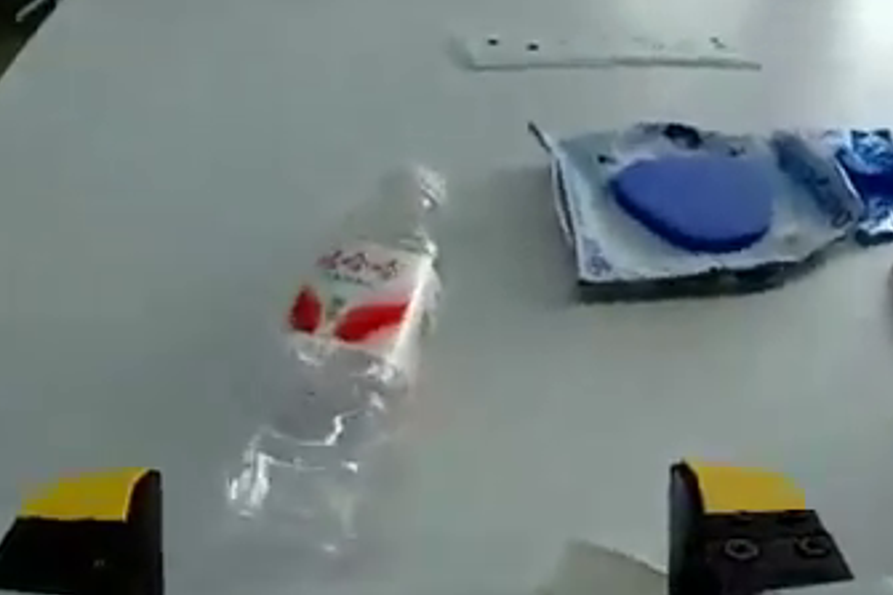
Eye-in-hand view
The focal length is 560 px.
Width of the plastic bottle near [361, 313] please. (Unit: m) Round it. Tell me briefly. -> I'd estimate 0.05 metres.
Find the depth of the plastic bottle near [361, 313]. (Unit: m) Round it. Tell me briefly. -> It's about 0.20 metres away.
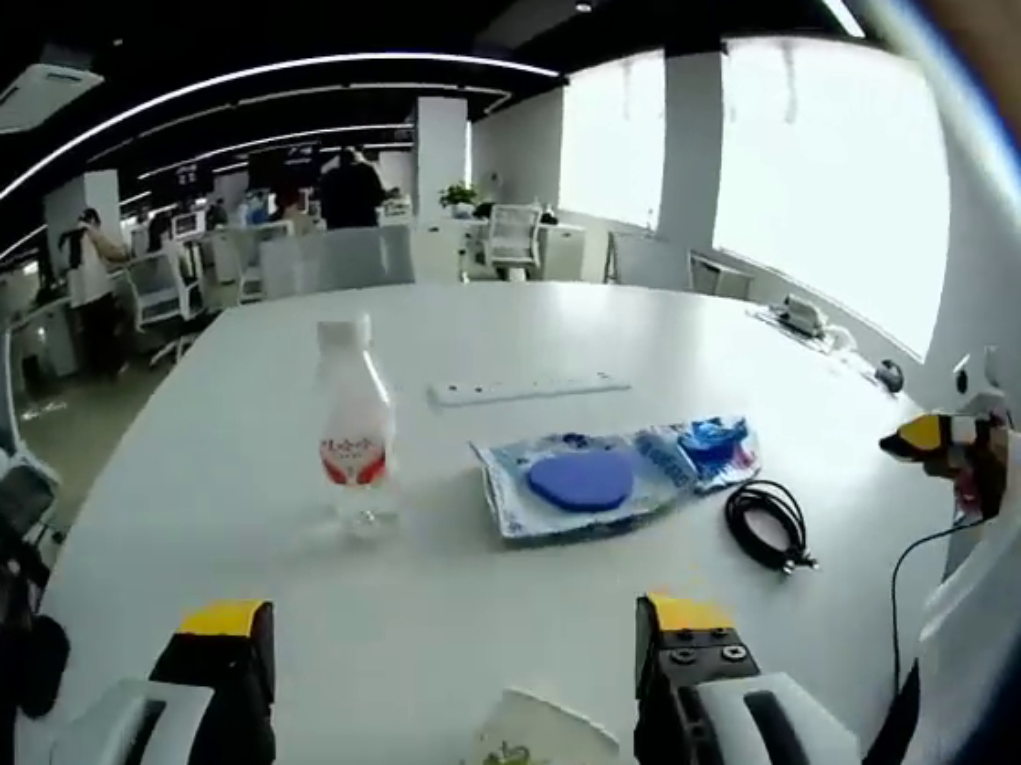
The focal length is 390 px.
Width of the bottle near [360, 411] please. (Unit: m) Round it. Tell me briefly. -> I'd estimate 0.04 metres.
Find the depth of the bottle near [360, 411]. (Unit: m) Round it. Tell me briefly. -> It's about 0.23 metres away.
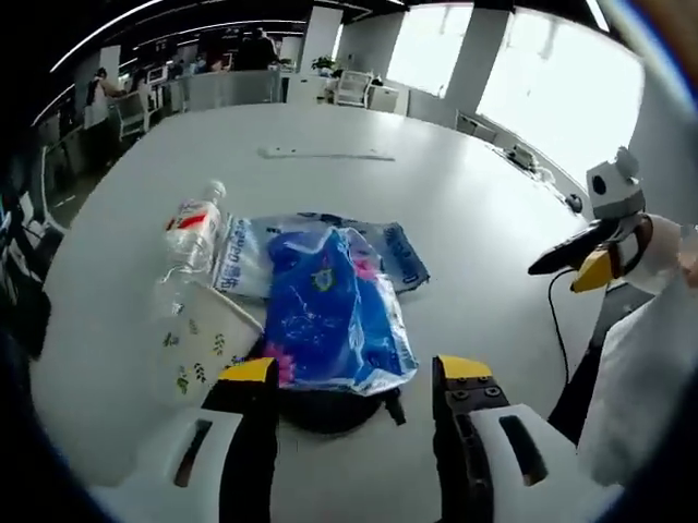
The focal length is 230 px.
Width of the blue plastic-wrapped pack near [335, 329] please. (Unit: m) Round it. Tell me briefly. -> I'd estimate 0.11 metres.
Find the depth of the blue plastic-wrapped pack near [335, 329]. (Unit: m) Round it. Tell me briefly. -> It's about 0.15 metres away.
